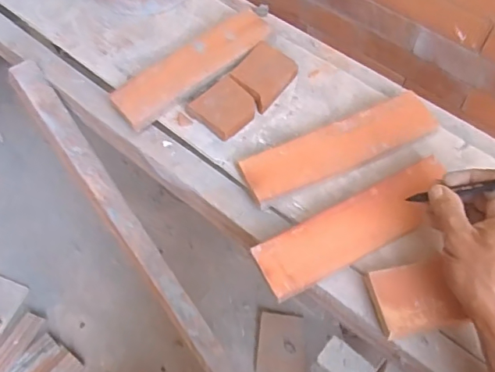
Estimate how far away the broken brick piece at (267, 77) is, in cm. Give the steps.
Opposite edges: (296, 64), (256, 106)
True span ~ 7.2 cm
Apparent span = sqrt((296 - 256)**2 + (106 - 64)**2) = 58 px
Focal length ~ 490 px
Depth = focal length * true span / apparent span = 490 * 7.2 / 58 = 60.8 cm
